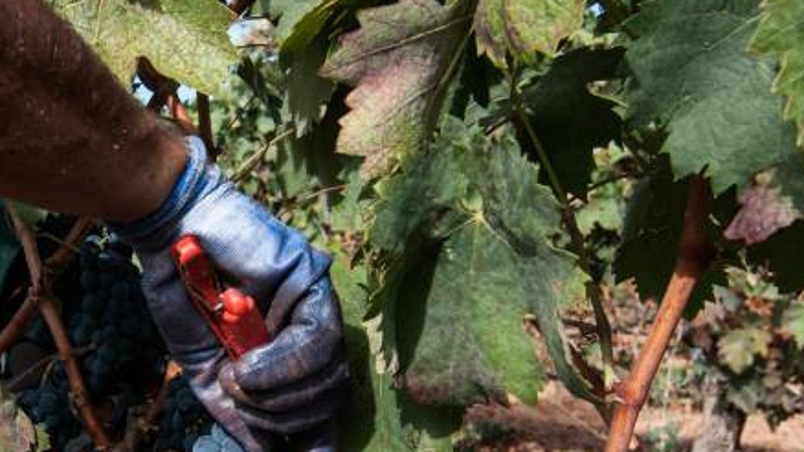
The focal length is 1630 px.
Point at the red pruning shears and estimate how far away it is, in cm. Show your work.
Position in the image: (219, 300)
Opposite edges: (177, 243), (254, 350)
Size in the image = sqrt((254 - 177)^2 + (350 - 243)^2) = 132 px
Physical size ≈ 7.2 cm
Distance = focal length * physical size / size in the image = 1630 * 7.2 / 132 = 88.9 cm
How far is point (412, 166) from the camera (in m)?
0.827
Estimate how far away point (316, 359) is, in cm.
87.0
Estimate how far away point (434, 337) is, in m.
0.834
